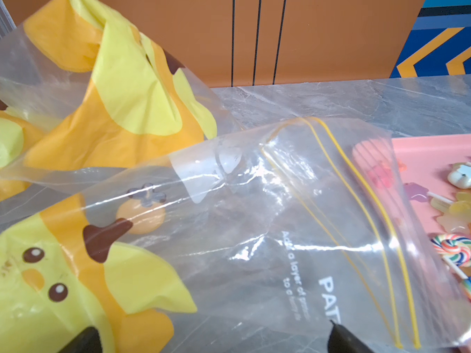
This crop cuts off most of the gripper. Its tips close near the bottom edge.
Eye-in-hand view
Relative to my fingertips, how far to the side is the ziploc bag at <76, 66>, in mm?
71 millimeters to the left, approximately.

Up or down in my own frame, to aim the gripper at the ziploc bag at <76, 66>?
Shift up.

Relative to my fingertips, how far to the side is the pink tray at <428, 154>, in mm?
229 millimeters to the right, approximately.

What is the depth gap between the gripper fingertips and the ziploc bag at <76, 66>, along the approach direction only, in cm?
The ziploc bag at <76, 66> is 7.5 centimeters ahead.

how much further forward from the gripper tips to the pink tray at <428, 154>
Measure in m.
Roughly 0.185 meters ahead of the tips.

